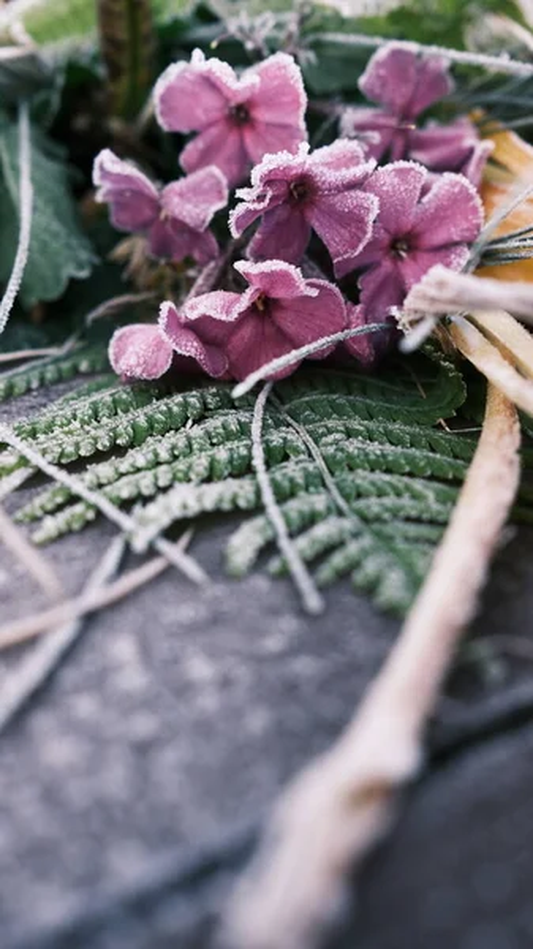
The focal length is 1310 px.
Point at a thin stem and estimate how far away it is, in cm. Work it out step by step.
Position in the image: (277, 514)
Edge pixels: (261, 389), (309, 612)
Size in pixels = √((309 - 261)² + (612 - 389)²) = 228 px
Physical size ≈ 2.9 cm
Distance from the camera = focal length · physical size / size in pixels = 1310 · 2.9 / 228 = 16.7 cm
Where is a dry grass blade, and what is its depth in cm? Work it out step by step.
Position in the image: (381, 723)
Edge pixels: (268, 946), (514, 410)
Size in pixels = √((514 - 268)² + (946 - 410)²) = 590 px
Physical size ≈ 6.4 cm
Distance from the camera = focal length · physical size / size in pixels = 1310 · 6.4 / 590 = 14.2 cm
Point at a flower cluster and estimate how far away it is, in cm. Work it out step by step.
Position in the image: (294, 211)
Edge pixels: (111, 344), (468, 122)
Size in pixels = √((468 - 111)² + (344 - 122)²) = 420 px
Physical size ≈ 6.7 cm
Distance from the camera = focal length · physical size / size in pixels = 1310 · 6.7 / 420 = 20.9 cm
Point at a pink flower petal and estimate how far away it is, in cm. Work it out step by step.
Position in the image: (198, 94)
Edge pixels: (155, 109), (253, 78)
Size in pixels = √((253 - 155)² + (109 - 78)²) = 103 px
Physical size ≈ 1.7 cm
Distance from the camera = focal length · physical size / size in pixels = 1310 · 1.7 / 103 = 21.6 cm
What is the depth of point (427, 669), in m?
0.150
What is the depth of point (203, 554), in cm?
17.7
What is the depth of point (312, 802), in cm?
14.0
